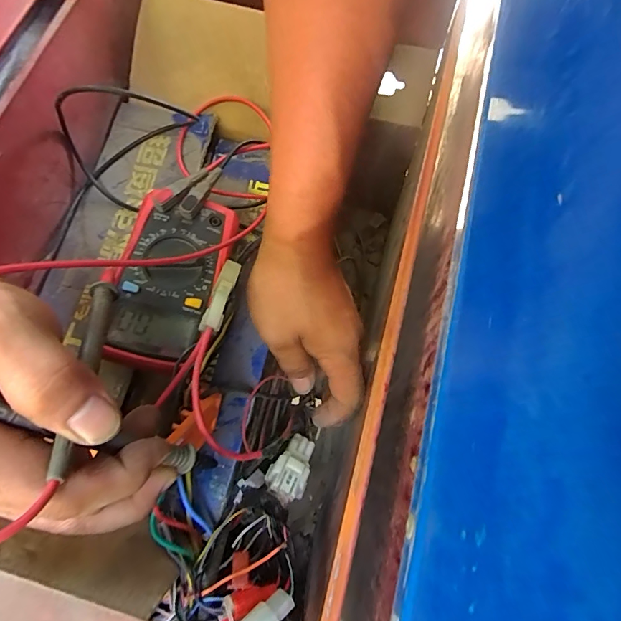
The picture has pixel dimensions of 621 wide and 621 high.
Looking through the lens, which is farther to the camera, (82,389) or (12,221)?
(12,221)

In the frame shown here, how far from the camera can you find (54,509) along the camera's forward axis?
0.507 ft

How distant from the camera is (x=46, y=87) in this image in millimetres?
291

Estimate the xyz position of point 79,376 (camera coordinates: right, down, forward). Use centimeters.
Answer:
(-8.9, 2.5, 15.8)

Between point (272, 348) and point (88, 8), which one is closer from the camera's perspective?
point (272, 348)

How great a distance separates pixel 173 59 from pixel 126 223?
0.145 metres

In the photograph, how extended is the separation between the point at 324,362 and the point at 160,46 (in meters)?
0.299

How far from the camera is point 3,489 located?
0.148 metres

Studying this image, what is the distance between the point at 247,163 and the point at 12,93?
167 mm

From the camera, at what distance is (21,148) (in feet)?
0.926

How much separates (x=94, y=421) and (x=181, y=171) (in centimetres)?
24.1

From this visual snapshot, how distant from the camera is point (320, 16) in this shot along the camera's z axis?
0.215 metres

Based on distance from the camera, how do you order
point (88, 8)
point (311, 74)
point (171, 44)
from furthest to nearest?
point (171, 44)
point (88, 8)
point (311, 74)

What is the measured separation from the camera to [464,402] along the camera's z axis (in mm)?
126

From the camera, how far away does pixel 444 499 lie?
12.2 cm

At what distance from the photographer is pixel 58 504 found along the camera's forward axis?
154 millimetres

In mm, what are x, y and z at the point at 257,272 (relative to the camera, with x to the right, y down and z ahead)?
(-36, -26, 277)

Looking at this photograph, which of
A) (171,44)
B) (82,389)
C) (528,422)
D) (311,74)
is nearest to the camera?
(528,422)

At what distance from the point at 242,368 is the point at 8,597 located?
6.96 inches

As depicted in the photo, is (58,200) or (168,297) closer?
(168,297)

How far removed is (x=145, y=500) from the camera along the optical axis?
20.8 centimetres

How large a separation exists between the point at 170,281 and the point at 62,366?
0.456 ft

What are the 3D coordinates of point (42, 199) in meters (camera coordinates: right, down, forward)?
(-0.204, -0.084, 0.311)
